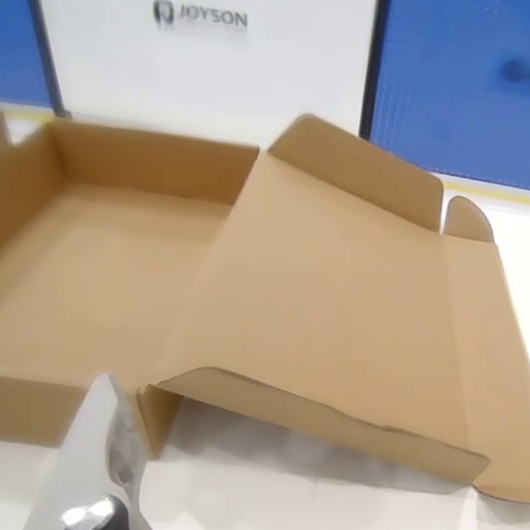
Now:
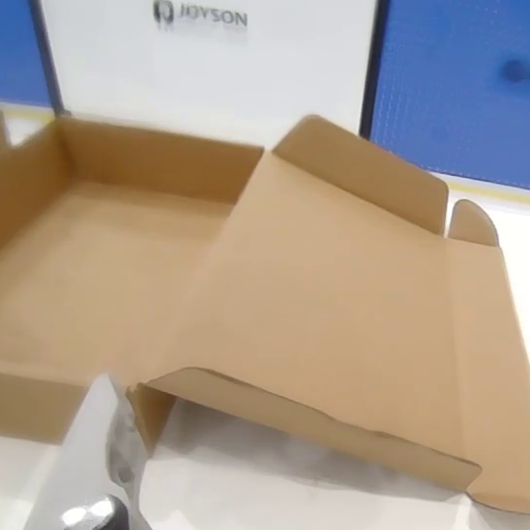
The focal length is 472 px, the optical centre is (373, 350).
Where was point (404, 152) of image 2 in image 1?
[403, 151]
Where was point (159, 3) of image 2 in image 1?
[159, 3]
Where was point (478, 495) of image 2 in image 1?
[485, 487]
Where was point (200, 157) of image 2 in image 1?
[201, 158]
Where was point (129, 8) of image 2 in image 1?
[129, 8]
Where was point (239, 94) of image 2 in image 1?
[239, 94]
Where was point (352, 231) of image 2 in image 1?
[353, 231]
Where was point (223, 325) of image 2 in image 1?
[225, 325]
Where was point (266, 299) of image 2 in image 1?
[267, 299]
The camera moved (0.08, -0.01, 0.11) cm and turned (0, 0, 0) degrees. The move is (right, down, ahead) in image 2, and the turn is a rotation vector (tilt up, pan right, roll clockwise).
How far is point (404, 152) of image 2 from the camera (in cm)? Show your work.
Same point in image 1: (403, 151)
Lens distortion: small
Without the rotation = (403, 151) rotated by (0, 0, 0) degrees = (403, 151)
Shift in x = 403 - 404 = -1 px, too small to triangulate
Estimated depth ≈ 230.2 cm
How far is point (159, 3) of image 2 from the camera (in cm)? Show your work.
Same point in image 1: (159, 3)
Lens distortion: too large to triangulate
Estimated depth ≈ 191.3 cm
